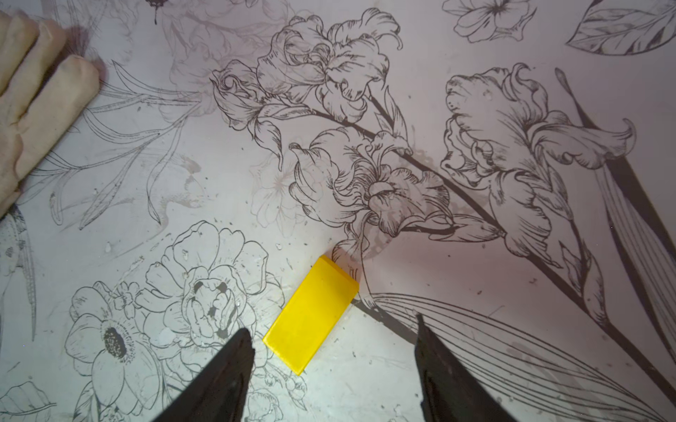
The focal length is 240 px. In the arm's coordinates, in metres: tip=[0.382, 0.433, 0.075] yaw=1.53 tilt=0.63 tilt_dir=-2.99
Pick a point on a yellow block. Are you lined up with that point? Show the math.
Yellow block: pixel (311, 314)
Where the gripper would land if lowered vertically: (344, 311)
Offset right in the picture ≈ -0.020 m
Offset up in the picture ≈ -0.002 m
Picture right, in the arm's axes = (cos(yaw), sin(yaw)) = (cos(1.53), sin(1.53)) = (0.041, 0.999)
Picture up, in the arm's axes = (-sin(yaw), cos(yaw)) = (-0.999, 0.041)
Move = offset right × picture right + offset up × picture up = -0.020 × (0.041, 0.999) + (-0.002) × (-0.999, 0.041) = (0.001, -0.020) m
Goal = tip + move = (0.382, 0.433) + (0.001, -0.020) = (0.383, 0.413) m
Length of the move = √(0.001² + (-0.020)²) = 0.02002 m
Lined up (within 0.02 m)? 0.02002 ≥ 0.02, so no
